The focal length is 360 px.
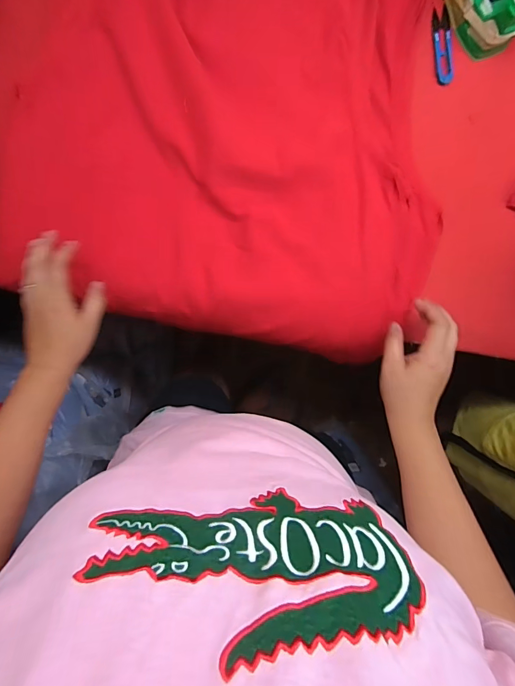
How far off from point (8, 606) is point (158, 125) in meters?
0.508

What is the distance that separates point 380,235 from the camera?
1.623 feet

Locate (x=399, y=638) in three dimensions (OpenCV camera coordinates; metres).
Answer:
(0.075, 0.155, 0.214)

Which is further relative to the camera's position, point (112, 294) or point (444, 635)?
point (112, 294)

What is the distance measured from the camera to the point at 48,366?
1.394ft

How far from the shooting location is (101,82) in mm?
449

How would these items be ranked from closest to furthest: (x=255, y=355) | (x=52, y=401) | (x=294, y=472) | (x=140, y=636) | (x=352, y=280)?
(x=140, y=636), (x=294, y=472), (x=52, y=401), (x=352, y=280), (x=255, y=355)

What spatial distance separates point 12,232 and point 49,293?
5.60 inches

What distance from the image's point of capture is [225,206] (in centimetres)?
48.1

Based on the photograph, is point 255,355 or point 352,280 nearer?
point 352,280

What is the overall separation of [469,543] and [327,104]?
0.543m

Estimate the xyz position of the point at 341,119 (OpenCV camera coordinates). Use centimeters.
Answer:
(11.0, -29.8, 46.1)

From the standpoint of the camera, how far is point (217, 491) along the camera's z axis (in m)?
0.278

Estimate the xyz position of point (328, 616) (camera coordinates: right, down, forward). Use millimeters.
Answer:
(36, 141, 207)

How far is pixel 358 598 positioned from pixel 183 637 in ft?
0.317

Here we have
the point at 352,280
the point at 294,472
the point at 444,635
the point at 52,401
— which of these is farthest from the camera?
the point at 352,280

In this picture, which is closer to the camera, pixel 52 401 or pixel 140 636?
pixel 140 636

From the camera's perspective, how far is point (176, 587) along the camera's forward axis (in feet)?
0.679

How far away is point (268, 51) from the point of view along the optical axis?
0.440 metres

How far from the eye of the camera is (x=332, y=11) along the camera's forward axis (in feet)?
1.436

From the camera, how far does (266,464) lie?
1.062 feet

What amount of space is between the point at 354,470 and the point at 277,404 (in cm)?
34.0

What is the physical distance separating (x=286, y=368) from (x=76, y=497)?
1160 mm
